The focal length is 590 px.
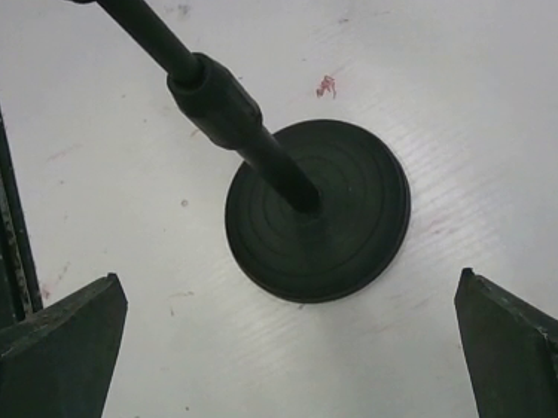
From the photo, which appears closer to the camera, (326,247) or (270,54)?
(326,247)

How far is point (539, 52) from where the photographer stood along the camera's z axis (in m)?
0.328

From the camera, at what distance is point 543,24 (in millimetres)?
333

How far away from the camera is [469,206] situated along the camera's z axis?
31.2 centimetres

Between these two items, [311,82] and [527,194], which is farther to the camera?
[311,82]

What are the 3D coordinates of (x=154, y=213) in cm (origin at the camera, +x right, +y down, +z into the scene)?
(-8.1, 0.3, 38.8)

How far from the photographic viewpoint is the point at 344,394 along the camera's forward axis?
0.302 m

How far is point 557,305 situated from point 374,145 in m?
0.130

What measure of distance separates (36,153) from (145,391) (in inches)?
8.16

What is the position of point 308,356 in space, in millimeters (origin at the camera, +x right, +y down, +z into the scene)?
(16, 80, 316)

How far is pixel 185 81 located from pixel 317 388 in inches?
7.07

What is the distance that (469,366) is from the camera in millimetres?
137

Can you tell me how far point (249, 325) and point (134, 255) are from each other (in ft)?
0.315

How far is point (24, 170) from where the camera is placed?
17.52 inches

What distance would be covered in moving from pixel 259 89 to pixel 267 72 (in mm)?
14

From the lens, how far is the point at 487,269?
0.297m

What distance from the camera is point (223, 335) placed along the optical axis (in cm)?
33.9

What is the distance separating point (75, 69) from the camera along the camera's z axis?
1.524 feet

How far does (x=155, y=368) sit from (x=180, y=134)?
6.09 inches

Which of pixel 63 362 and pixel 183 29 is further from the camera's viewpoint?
pixel 183 29

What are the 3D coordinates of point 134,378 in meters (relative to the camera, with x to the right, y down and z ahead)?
(-0.085, 0.101, 0.351)

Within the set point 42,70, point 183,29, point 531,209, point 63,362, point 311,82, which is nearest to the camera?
point 63,362

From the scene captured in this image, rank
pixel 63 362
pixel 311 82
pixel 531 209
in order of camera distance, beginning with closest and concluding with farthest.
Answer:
pixel 63 362
pixel 531 209
pixel 311 82
